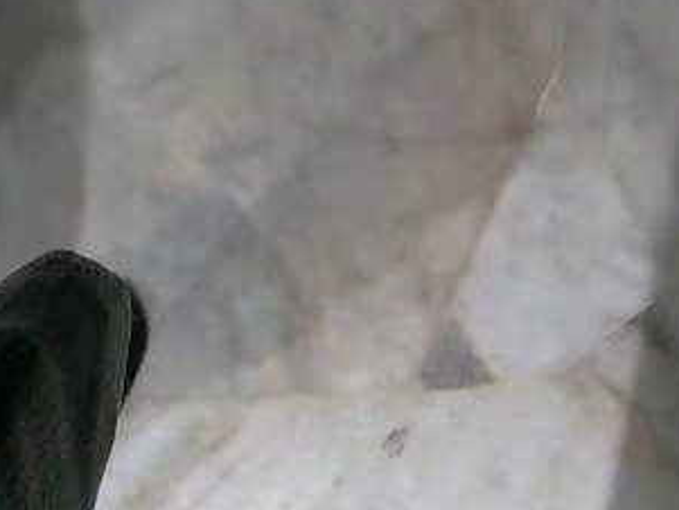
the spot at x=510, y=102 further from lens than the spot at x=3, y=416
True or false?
true

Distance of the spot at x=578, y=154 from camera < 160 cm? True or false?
true

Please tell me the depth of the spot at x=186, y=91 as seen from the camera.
61.3 cm

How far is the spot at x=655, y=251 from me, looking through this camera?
67.0 cm

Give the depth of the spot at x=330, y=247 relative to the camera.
62.9 cm

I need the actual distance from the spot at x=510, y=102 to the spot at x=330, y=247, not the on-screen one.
16.6 cm

